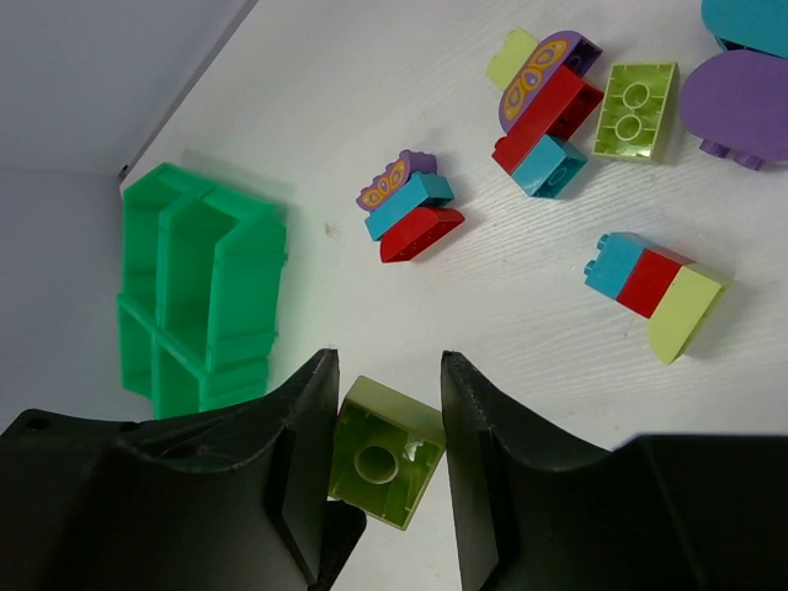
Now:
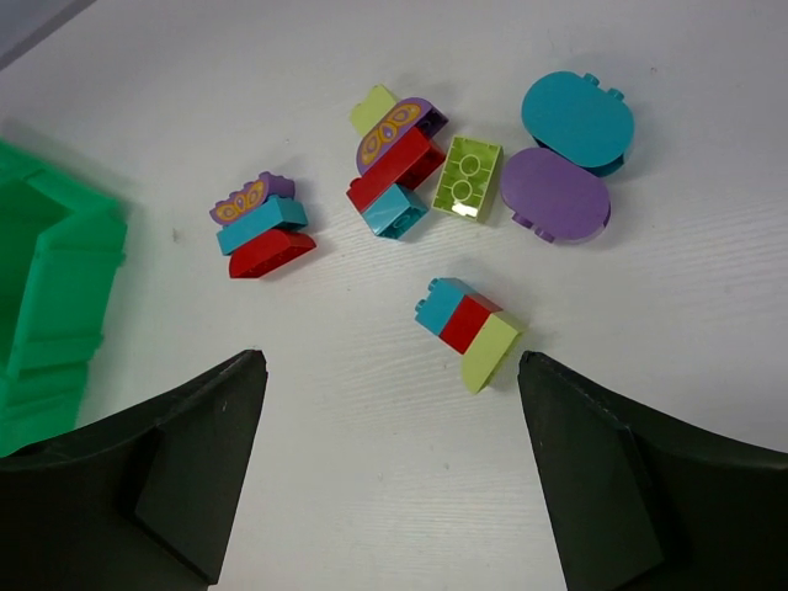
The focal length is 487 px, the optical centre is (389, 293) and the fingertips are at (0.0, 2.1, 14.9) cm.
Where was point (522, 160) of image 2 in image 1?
[707, 73]
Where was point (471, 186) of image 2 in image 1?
[639, 120]
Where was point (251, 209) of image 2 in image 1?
[395, 191]
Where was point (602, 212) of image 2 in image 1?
out of view
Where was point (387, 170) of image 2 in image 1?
[535, 121]
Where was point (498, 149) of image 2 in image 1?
[671, 68]
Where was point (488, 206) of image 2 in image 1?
[664, 140]
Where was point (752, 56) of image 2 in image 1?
out of view
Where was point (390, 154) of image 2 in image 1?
[537, 103]
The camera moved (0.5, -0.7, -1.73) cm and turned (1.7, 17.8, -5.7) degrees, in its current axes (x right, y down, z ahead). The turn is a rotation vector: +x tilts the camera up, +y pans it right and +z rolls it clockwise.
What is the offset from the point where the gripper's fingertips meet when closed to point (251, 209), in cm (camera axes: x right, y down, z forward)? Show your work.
In image 1: (395, 191)
Lens distortion: small, but the point shifts too little to triangulate reliably
Depth ≈ 35.6 cm
Right of the camera = (x - centre x) · depth / focal length = (251 - 389) · 35.6 / 487 = -10.1 cm
Down from the camera = (y - centre y) · depth / focal length = (209 - 293) · 35.6 / 487 = -6.1 cm
Offset = (right, down, depth) - fingertips = (-10.1, -6.1, 35.6) - (0.0, 2.1, 14.9) = (-10.1, -8.2, 20.7) cm
Is that point where the fingertips would close? no
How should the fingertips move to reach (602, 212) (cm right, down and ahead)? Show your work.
In image 1: out of view, so can't triangulate
Depth ≈ 25.4 cm
Right of the camera = (x - centre x) · depth / focal length = (602 - 389) · 25.4 / 487 = 11.1 cm
Down from the camera = (y - centre y) · depth / focal length = (212 - 293) · 25.4 / 487 = -4.2 cm
Offset = (right, down, depth) - fingertips = (11.1, -4.2, 25.4) - (0.0, 2.1, 14.9) = (11.1, -6.3, 10.5) cm
Is that point where the fingertips would close? no
